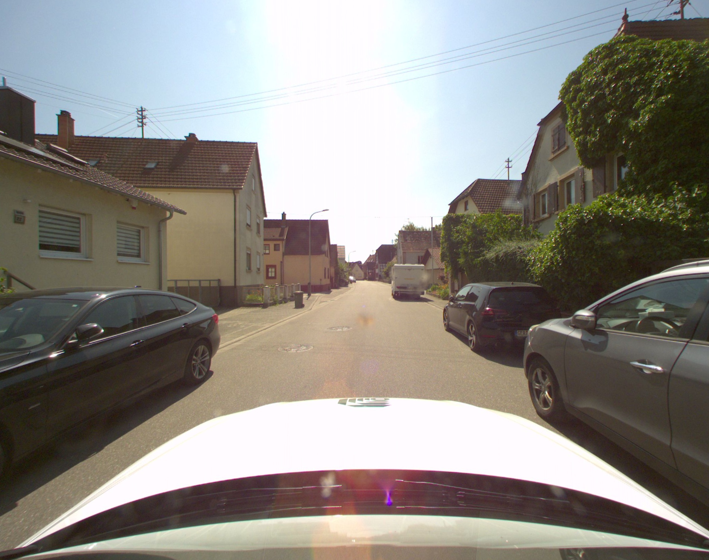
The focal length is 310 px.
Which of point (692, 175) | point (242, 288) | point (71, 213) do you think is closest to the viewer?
point (692, 175)

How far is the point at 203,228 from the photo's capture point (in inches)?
681

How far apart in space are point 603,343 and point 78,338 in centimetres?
459

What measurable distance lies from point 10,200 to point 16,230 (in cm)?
70

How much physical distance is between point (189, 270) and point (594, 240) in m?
18.0

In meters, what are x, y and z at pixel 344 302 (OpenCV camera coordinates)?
(-0.72, 1.56, 22.07)

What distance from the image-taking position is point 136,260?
11.3 metres

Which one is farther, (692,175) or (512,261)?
(512,261)

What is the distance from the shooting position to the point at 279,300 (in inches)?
784

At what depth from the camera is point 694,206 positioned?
6.01 m

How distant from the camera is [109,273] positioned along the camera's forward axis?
32.7ft

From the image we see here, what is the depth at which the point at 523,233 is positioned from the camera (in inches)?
495

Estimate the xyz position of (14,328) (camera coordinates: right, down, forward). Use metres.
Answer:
(-4.03, 0.57, 3.79)

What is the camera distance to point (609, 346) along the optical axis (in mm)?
2422

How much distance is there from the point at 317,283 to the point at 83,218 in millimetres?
28410

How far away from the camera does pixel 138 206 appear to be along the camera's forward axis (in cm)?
1113

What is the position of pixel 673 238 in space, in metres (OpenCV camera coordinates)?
(5.79, -0.74, 5.63)

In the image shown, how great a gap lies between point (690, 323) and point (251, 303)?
17838 mm

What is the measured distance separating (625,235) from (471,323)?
10.6 ft

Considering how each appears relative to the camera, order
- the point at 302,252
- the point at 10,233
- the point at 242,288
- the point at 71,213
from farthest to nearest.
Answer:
the point at 302,252 > the point at 242,288 > the point at 71,213 > the point at 10,233

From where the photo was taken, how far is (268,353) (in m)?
6.82

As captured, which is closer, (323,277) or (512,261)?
(512,261)
